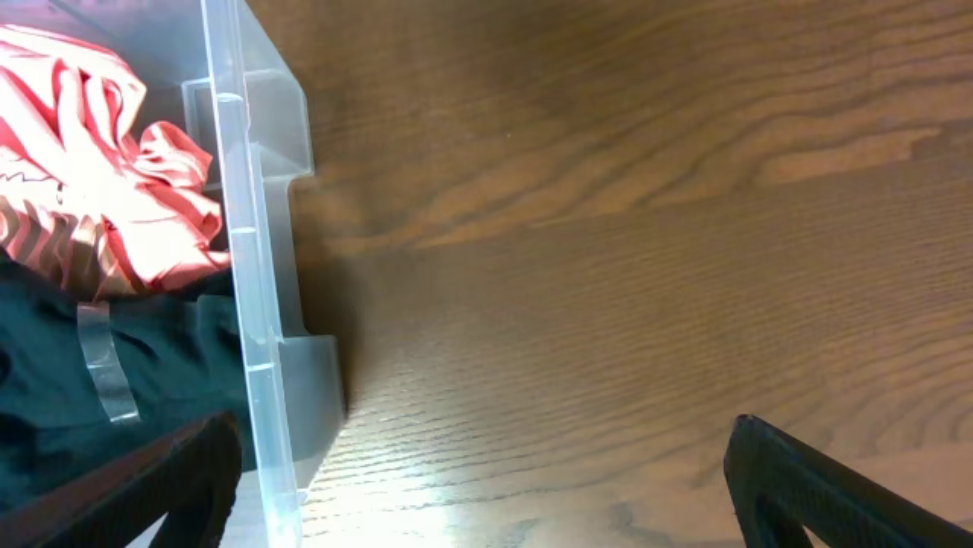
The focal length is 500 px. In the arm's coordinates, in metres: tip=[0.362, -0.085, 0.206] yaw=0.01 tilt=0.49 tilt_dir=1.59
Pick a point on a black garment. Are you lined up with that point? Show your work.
Black garment: at (174, 328)
Where the gripper would land: (485, 347)
Gap right in the image ≈ -0.149 m
Gap up in the image ≈ 0.015 m
Image right, in the arm's axes = (cos(yaw), sin(yaw)) = (cos(0.01), sin(0.01)) = (1.000, 0.010)
Image up, in the arm's axes = (-sin(yaw), cos(yaw)) = (-0.010, 1.000)
Move = gap right × image right + gap up × image up = -0.149 × (1.000, 0.010) + 0.015 × (-0.010, 1.000) = (-0.149, 0.014) m
Goal = tip + move = (0.362, -0.085) + (-0.149, 0.014) = (0.213, -0.071) m
Length of the move = √((-0.149)² + 0.014²) = 0.150 m
Lined up (within 0.02 m)? 0.150 ≥ 0.02, so no
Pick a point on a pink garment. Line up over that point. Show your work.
Pink garment: at (99, 181)
Where the gripper would land: (485, 347)
Gap right in the image ≈ -0.200 m
Gap up in the image ≈ 0.089 m
Image right, in the arm's axes = (cos(yaw), sin(yaw)) = (cos(0.01), sin(0.01)) = (1.000, 0.010)
Image up, in the arm's axes = (-sin(yaw), cos(yaw)) = (-0.010, 1.000)
Move = gap right × image right + gap up × image up = -0.200 × (1.000, 0.010) + 0.089 × (-0.010, 1.000) = (-0.201, 0.087) m
Goal = tip + move = (0.362, -0.085) + (-0.201, 0.087) = (0.161, 0.002) m
Length of the move = √((-0.201)² + 0.087²) = 0.219 m
Lined up before moving (within 0.02 m)? 0.219 ≥ 0.02, so no
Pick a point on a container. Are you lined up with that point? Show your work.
Container: at (248, 119)
Where the gripper would land: (485, 347)
Gap right in the image ≈ -0.091 m
Gap up in the image ≈ 0.098 m
Image right, in the arm's axes = (cos(yaw), sin(yaw)) = (cos(0.01), sin(0.01)) = (1.000, 0.010)
Image up, in the arm's axes = (-sin(yaw), cos(yaw)) = (-0.010, 1.000)
Move = gap right × image right + gap up × image up = -0.091 × (1.000, 0.010) + 0.098 × (-0.010, 1.000) = (-0.092, 0.097) m
Goal = tip + move = (0.362, -0.085) + (-0.092, 0.097) = (0.270, 0.012) m
Length of the move = √((-0.092)² + 0.097²) = 0.134 m
Lined up (within 0.02 m)? 0.134 ≥ 0.02, so no
